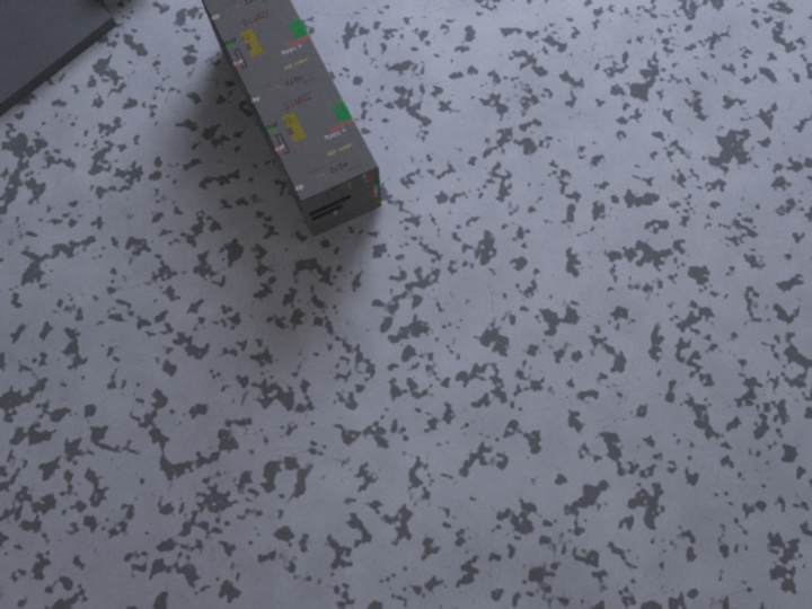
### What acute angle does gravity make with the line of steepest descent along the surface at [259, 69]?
Roughly 90 deg

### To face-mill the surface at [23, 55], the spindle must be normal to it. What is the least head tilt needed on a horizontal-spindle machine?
Roughly 90 deg

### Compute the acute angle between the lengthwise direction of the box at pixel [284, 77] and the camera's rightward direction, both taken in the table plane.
Roughly 64 deg

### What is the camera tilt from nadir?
Roughly 15 deg

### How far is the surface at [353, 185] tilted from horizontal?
Roughly 89 deg

